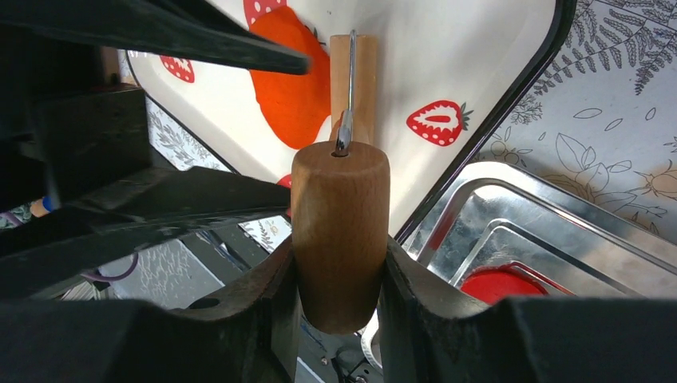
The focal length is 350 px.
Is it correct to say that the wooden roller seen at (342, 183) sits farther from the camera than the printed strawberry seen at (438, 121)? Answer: no
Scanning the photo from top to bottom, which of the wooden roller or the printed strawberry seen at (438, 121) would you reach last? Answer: the wooden roller
